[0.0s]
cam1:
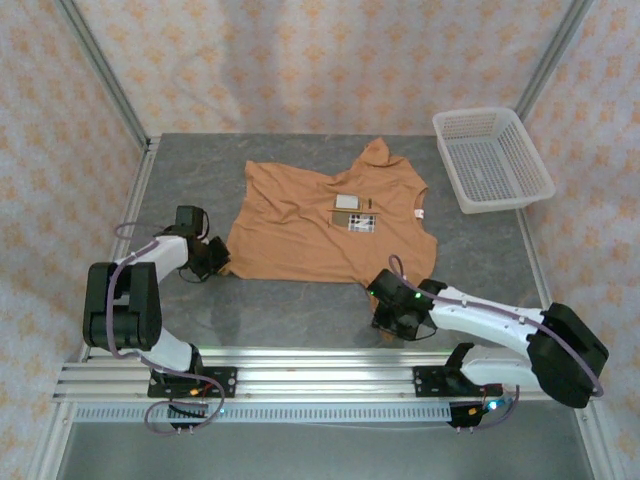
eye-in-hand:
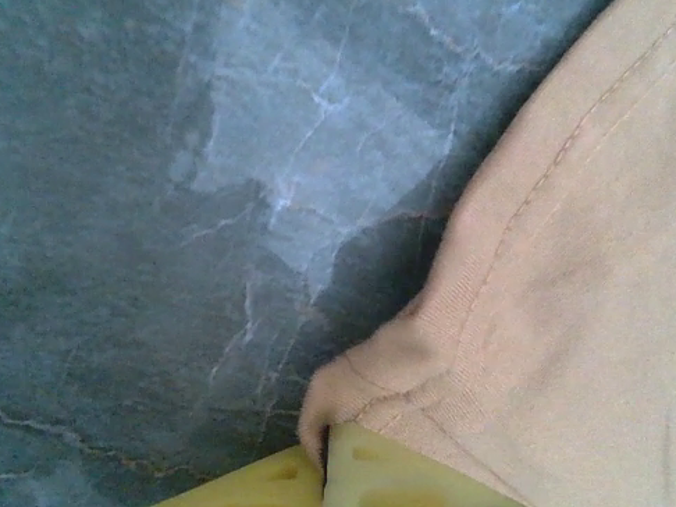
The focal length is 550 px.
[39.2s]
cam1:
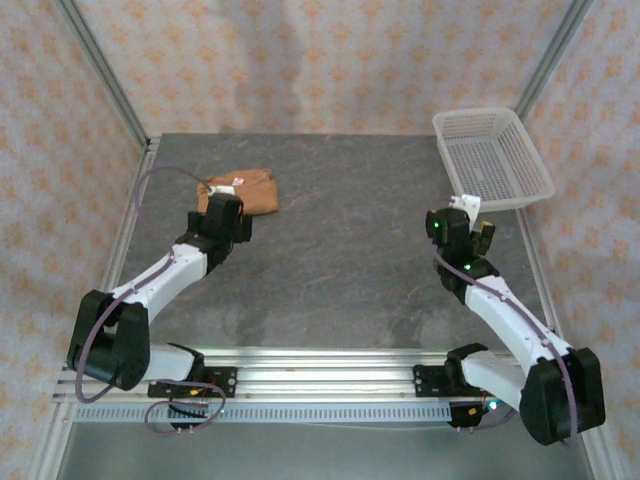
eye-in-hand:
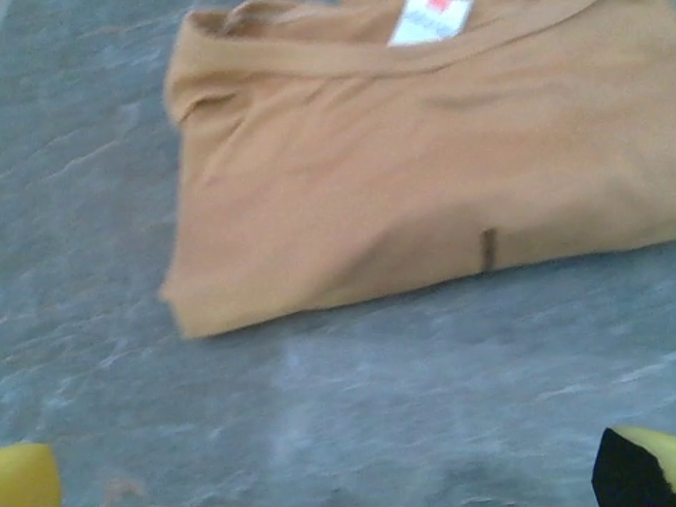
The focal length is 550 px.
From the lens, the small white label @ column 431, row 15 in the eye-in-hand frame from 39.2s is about 227 mm away.
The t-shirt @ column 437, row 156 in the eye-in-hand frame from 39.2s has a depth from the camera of 204 mm.
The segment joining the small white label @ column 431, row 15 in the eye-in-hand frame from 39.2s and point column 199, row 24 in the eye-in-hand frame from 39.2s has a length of 97 mm.
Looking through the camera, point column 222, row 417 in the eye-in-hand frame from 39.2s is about 221 mm away.
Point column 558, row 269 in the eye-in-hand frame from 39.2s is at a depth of 218 mm.
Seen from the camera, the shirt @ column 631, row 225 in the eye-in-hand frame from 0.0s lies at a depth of 105 mm.
